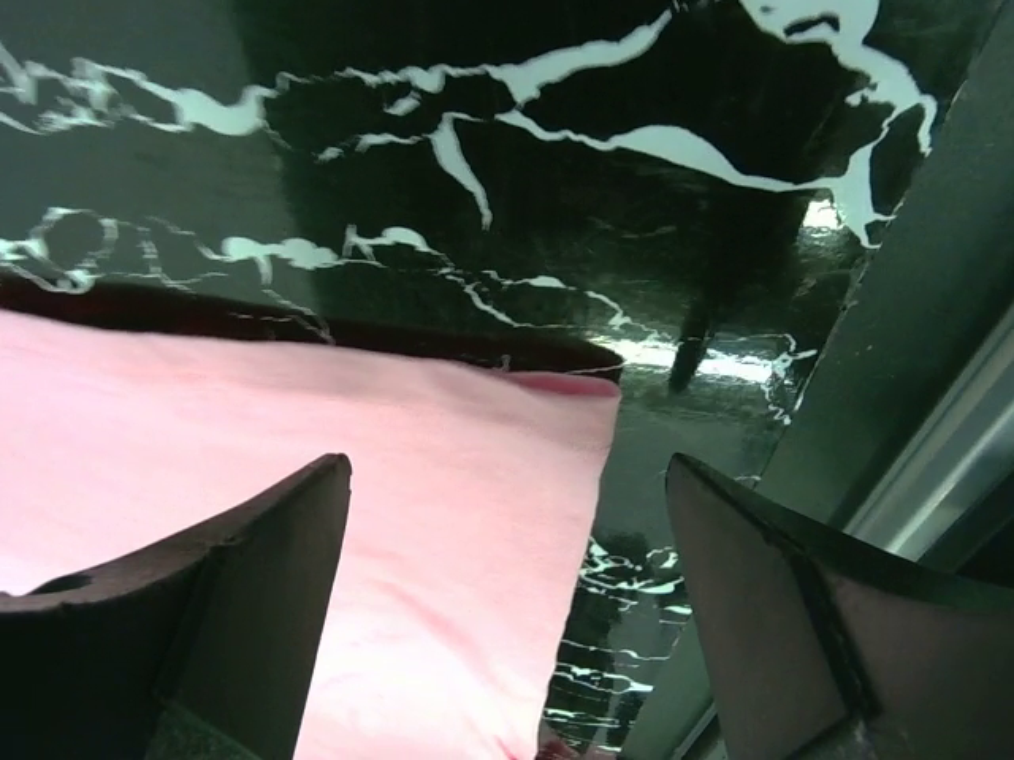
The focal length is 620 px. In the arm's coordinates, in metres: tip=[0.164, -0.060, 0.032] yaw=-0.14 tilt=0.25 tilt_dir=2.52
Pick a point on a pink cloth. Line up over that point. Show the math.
Pink cloth: at (135, 436)
Spot straight below the gripper: (525, 402)
Offset right in the image ≈ -0.138 m
Offset up in the image ≈ -0.042 m
Image right, in the arm's axes = (cos(yaw), sin(yaw)) = (cos(-0.14), sin(-0.14)) = (0.990, -0.140)
Image up, in the arm's axes = (-sin(yaw), cos(yaw)) = (0.140, 0.990)
Move = offset right × image right + offset up × image up = -0.138 × (0.990, -0.140) + (-0.042) × (0.140, 0.990) = (-0.143, -0.022) m
Target = tip + move = (0.164, -0.060) + (-0.143, -0.022) = (0.021, -0.082) m
Distance to move = √((-0.143)² + (-0.022)²) = 0.145 m
Lined up before moving (within 0.02 m)? 0.145 ≥ 0.02, so no
